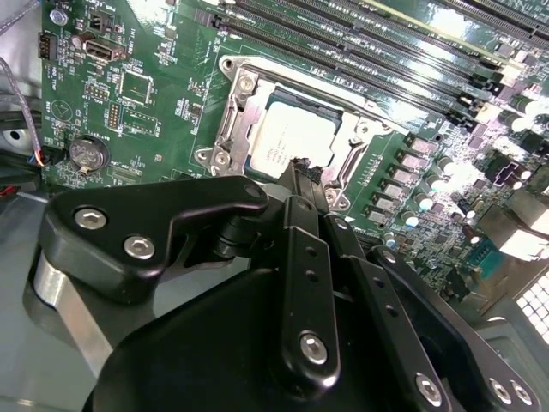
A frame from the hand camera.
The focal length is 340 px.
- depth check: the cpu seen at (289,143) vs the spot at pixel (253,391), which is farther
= cpu seen at (289,143)
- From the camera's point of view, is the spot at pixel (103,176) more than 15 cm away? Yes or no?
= yes
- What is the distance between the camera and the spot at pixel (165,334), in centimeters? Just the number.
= 6.3
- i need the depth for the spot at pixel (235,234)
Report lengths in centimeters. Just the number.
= 10.8
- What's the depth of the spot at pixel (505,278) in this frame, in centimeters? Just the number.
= 21.9
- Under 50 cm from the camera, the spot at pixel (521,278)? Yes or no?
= yes
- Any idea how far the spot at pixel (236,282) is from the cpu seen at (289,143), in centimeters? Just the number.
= 12.4
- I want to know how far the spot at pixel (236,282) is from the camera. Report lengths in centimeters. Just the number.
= 8.3
